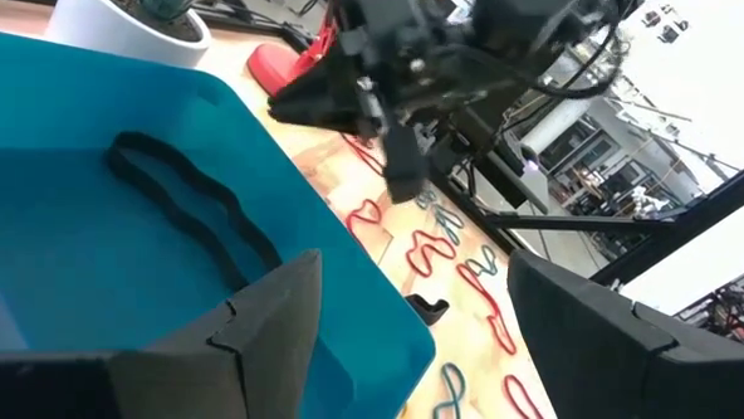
Question: Estimate depth: the white plant pot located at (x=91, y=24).
Answer: 0.235m

Question: What's the approach distance from the fingertips to the teal-blue bin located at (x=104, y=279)?
Answer: 0.090m

Question: Please say if the teal-blue bin is on the left or right of the tool.
Answer: left

Question: Which way is the white plant pot from the gripper, left or right?
Answer: left

Question: which way in the cam pic up or down so the jaws face the teal-blue bin
Answer: down

